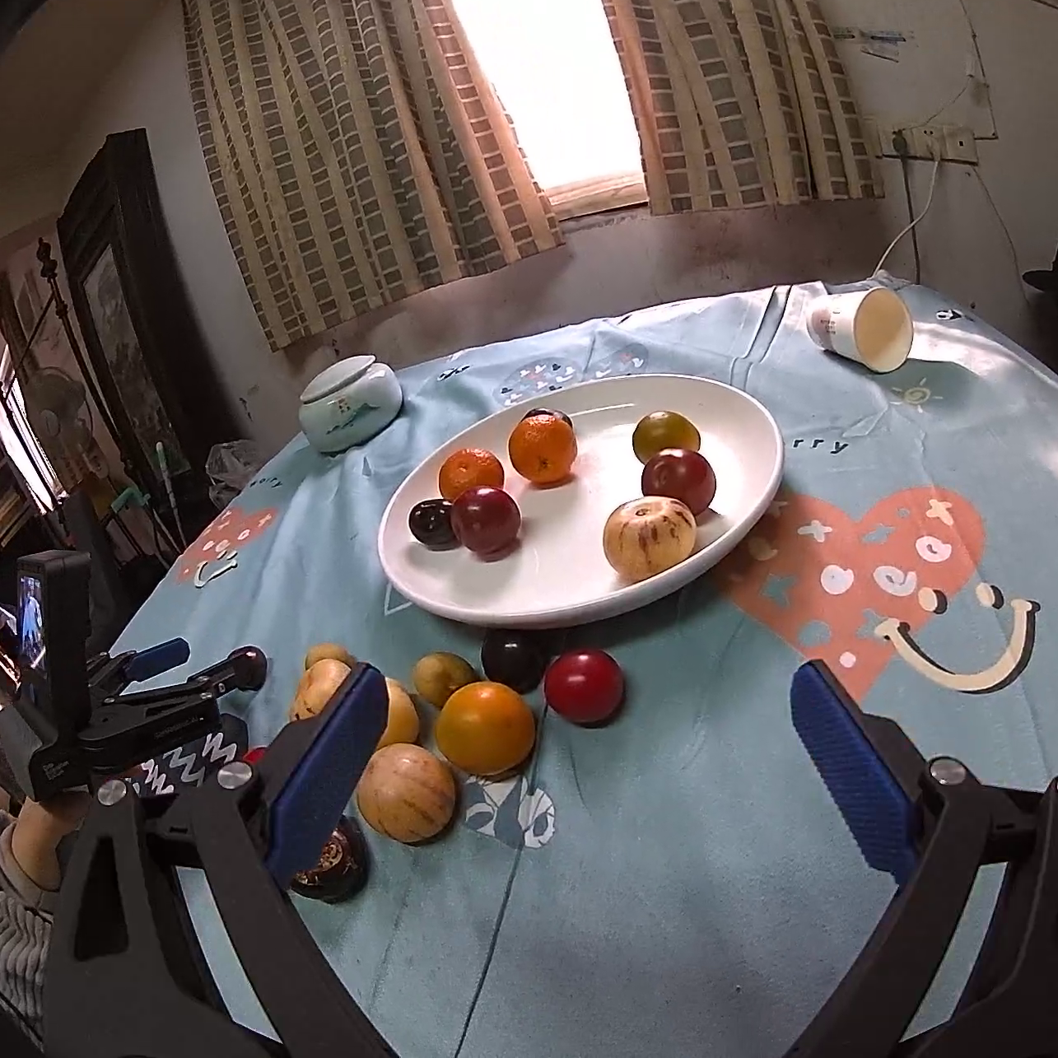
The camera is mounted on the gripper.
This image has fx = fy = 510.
1. Between the red fruit at column 583, row 684 and the paper cup, which is tinier in actual size?
A) the paper cup
B) the red fruit
B
2. Toward which side of the frame must the red fruit at column 583, row 684 be moved to get to the paper cup? Pick left or right.
A) left
B) right
B
3. Does moving the large orange at column 487, row 725 to where the smaller orange at column 468, row 468 is mean moving it farther from the camera or closer to the camera?
A) closer
B) farther
B
4. Toward the large orange at column 487, row 725, does the smaller orange at column 468, row 468 need to move up or down in the image?
A) up
B) down
B
5. Determine whether the large orange at column 487, row 725 is down or up from the paper cup in the image.
A) down
B) up
A
6. Which way must the white plate at column 560, row 580 move to reach the paper cup, left or right?
A) right
B) left
A
7. Assuming the paper cup stays put, should the white plate at column 560, row 580 be carried down or up in the picture to reach it?
A) down
B) up
B
8. From the camera's point of view, does the paper cup need to move closer or farther to get to the red fruit at column 583, row 684?
A) closer
B) farther
A
